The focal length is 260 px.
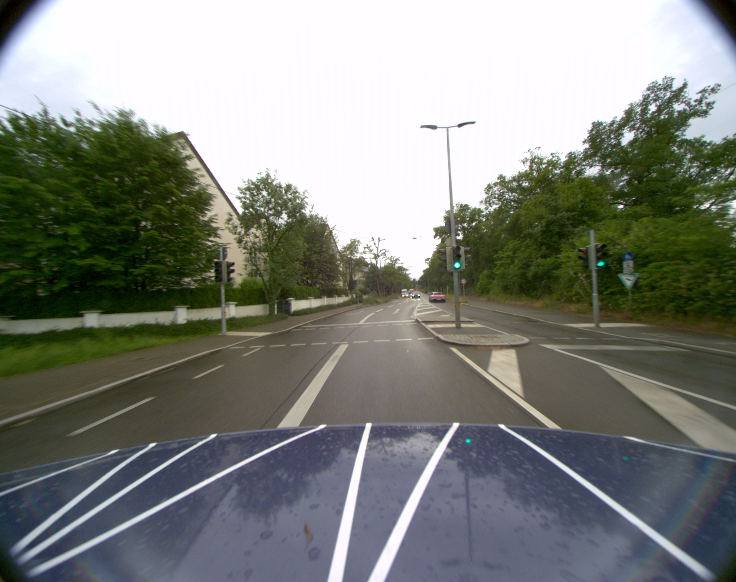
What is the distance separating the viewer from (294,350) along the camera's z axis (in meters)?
8.25

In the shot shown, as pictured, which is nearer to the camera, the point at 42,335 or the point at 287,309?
the point at 42,335

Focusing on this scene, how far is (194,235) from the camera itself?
35.0 feet

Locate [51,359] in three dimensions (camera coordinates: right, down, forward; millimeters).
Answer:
(-8242, 1685, 6693)

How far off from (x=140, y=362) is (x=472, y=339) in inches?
386

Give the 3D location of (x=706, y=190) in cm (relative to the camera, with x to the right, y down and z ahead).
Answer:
(1142, -349, 876)

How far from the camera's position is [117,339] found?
31.6 ft

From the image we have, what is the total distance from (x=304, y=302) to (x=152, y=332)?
1259 cm

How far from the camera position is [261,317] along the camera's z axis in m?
15.8

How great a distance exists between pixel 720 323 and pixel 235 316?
64.0 ft

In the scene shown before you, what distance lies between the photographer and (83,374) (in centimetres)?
626

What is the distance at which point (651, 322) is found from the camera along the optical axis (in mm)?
10517

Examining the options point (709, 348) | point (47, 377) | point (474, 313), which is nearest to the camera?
point (47, 377)

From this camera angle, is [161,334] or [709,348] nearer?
[709,348]

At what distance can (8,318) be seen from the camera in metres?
9.40

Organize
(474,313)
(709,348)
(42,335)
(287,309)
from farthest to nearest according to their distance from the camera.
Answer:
(287,309), (474,313), (42,335), (709,348)

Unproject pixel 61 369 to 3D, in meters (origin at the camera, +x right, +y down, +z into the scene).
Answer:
(-7.90, 1.93, 6.64)

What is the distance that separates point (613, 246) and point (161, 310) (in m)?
21.6

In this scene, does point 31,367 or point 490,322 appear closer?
point 31,367

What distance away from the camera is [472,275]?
55.6 metres

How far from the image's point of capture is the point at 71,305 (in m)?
9.83

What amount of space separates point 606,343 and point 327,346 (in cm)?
880

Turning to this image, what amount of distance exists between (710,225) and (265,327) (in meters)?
19.2
